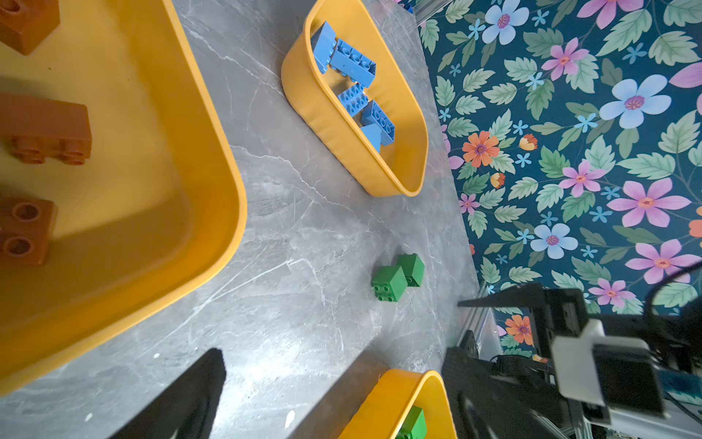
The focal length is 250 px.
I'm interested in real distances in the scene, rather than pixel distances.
what is distance between the spot at pixel (556, 340) and the spot at pixel (550, 205)
Answer in a sentence.
The distance separating the spot at pixel (556, 340) and the spot at pixel (550, 205) is roughly 57.3 cm.
i need the depth for the spot at pixel (556, 340)
Answer in a sentence.
The camera's distance to the spot at pixel (556, 340) comes out to 17.0 cm.
Relative to the camera, is the spot at pixel (550, 205) nearer than the spot at pixel (84, 131)?
No.
Estimate, in the real 3D scene, the distance from the spot at pixel (443, 158) to the spot at pixel (84, 131). Answer in a sentence.
A straight line from the spot at pixel (443, 158) to the spot at pixel (84, 131) would be 64.9 cm long.
how about the spot at pixel (279, 15), is it farther than 72 cm from the camera
No.
What's the z-distance of the spot at pixel (74, 119) from the camera? Answer in a sentence.
From the look of it, the spot at pixel (74, 119) is 13.3 cm from the camera.
